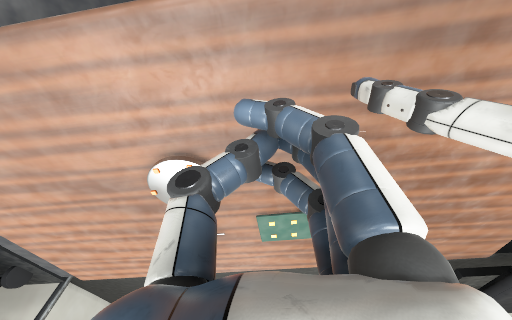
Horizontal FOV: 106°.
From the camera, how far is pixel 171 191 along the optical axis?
0.292 feet

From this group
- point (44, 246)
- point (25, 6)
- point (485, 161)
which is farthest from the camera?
point (44, 246)

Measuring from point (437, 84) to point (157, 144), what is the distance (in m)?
0.499

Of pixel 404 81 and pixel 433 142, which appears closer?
pixel 404 81

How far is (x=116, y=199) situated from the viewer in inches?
19.14

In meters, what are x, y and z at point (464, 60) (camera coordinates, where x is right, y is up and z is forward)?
(0.310, 0.148, 0.286)

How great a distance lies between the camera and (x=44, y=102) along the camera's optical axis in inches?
12.90

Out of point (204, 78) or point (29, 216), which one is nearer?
point (204, 78)

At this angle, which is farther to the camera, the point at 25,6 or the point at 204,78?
the point at 25,6

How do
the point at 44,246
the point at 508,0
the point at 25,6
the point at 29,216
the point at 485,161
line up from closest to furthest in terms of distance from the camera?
1. the point at 508,0
2. the point at 25,6
3. the point at 485,161
4. the point at 29,216
5. the point at 44,246

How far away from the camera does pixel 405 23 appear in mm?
258

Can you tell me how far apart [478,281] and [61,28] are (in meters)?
3.433

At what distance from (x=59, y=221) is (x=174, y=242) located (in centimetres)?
72.9

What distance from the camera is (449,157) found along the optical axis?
40.0 cm

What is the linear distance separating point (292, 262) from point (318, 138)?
74.9 centimetres

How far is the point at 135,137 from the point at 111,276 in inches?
29.96

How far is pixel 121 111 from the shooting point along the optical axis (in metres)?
0.338

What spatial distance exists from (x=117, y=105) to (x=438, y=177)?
67.3 centimetres

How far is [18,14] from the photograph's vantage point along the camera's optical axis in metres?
0.349

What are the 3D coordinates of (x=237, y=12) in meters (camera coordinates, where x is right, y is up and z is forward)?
(-0.024, 0.192, 0.251)

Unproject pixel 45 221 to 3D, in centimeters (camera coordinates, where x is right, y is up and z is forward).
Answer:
(-59.8, -17.5, 54.7)

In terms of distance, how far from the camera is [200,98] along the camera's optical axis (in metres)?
0.323

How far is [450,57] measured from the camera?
0.930 feet
